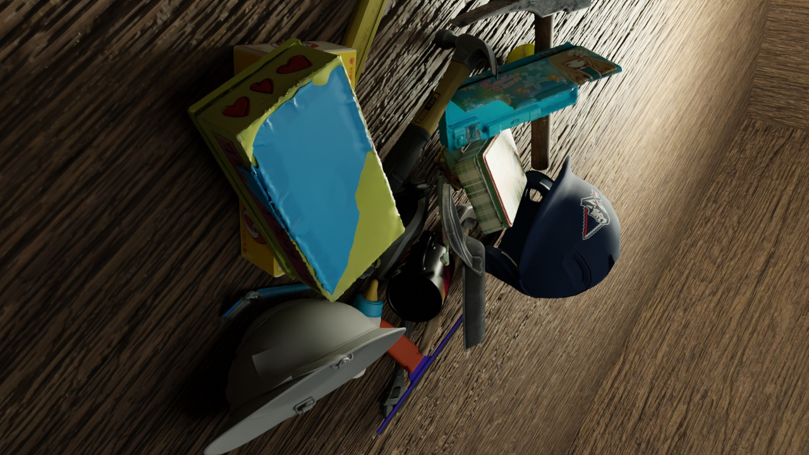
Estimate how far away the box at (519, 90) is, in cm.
79.3
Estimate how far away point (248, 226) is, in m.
0.58
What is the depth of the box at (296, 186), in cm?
54.1
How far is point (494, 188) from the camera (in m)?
0.85
